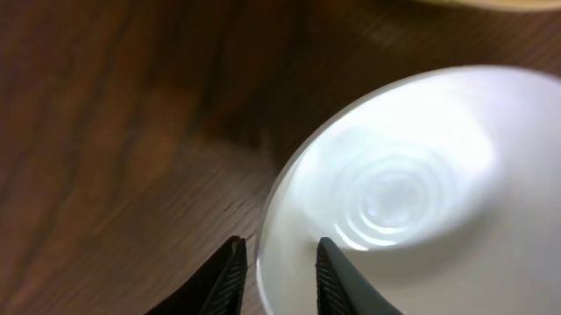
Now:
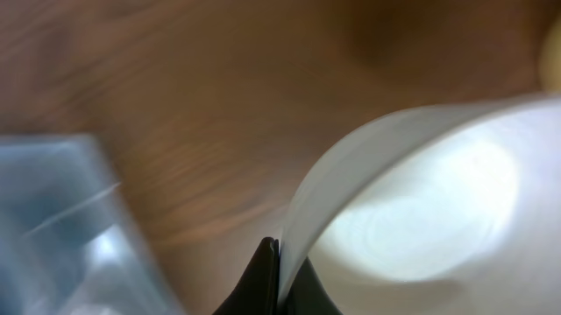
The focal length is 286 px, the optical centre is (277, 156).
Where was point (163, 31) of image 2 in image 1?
out of view
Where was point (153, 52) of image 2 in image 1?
out of view
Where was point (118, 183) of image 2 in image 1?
out of view
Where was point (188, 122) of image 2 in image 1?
out of view
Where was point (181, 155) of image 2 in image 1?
out of view
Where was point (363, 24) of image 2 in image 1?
out of view
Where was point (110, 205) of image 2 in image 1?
out of view
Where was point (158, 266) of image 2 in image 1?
out of view
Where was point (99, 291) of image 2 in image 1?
out of view
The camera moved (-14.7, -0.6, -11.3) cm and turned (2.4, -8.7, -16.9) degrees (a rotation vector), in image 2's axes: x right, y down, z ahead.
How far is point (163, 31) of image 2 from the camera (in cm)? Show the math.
In image 1: out of view, so can't triangulate
Estimated depth ≈ 28.3 cm
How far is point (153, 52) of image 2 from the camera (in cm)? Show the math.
In image 1: out of view, so can't triangulate
Estimated depth ≈ 29.0 cm
